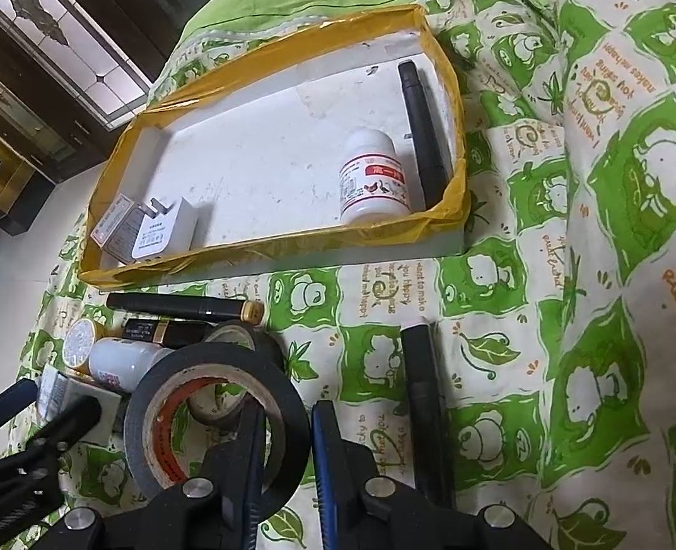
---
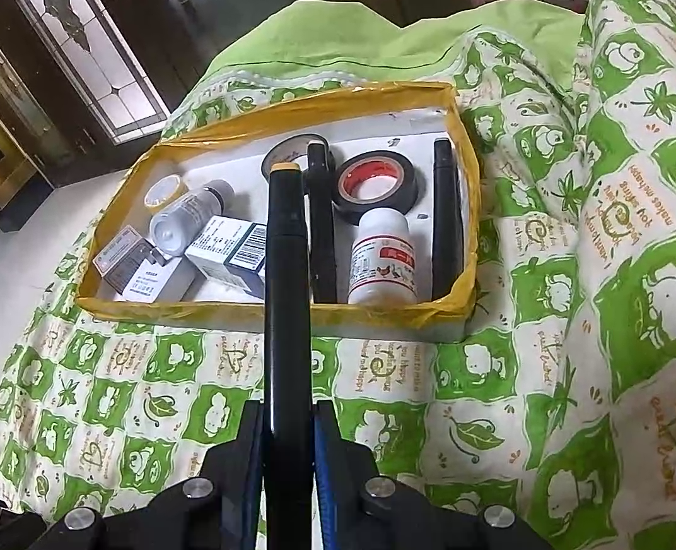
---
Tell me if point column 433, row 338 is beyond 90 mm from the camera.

yes

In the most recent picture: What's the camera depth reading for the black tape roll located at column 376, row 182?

280 mm

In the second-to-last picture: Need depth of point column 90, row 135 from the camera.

1705 mm

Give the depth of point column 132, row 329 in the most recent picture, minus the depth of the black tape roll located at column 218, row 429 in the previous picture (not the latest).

77 mm

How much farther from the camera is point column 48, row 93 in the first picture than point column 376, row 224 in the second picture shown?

1220 mm

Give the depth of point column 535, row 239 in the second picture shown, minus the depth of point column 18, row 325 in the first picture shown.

-1260 mm

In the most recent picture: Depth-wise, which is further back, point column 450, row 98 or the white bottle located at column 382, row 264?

point column 450, row 98

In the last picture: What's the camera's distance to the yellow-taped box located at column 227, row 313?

208 mm

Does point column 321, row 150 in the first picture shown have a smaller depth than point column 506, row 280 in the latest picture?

no

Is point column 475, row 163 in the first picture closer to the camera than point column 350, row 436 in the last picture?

no

